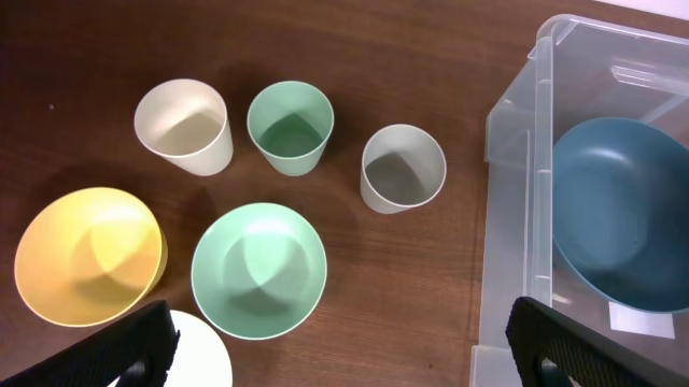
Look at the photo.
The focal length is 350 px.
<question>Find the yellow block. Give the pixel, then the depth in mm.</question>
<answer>Yellow block not visible.</answer>
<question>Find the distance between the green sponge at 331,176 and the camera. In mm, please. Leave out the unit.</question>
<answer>Not visible.</answer>
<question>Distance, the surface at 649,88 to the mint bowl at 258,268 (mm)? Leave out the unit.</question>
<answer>436</answer>
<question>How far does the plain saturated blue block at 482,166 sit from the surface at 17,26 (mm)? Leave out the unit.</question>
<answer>Not in frame.</answer>
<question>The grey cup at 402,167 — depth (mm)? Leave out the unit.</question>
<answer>384</answer>
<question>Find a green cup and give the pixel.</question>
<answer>287,127</answer>
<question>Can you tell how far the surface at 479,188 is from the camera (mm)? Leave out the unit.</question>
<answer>404</answer>
